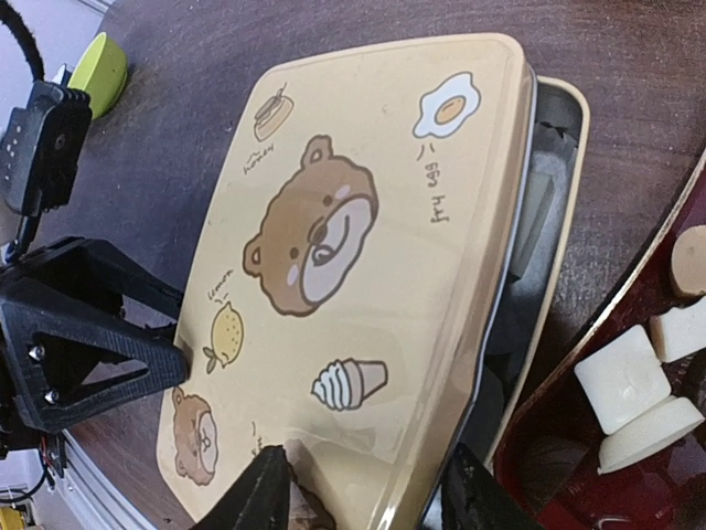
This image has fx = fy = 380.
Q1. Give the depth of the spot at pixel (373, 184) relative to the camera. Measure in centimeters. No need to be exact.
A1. The spot at pixel (373, 184) sits about 10 centimeters away.

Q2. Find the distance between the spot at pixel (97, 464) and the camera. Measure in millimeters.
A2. 282 millimeters or so.

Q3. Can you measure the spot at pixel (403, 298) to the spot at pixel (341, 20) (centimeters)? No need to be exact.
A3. 19 centimeters or so.

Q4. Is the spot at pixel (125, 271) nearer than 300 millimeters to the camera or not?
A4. Yes.

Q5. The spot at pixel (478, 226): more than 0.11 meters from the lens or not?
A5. No.

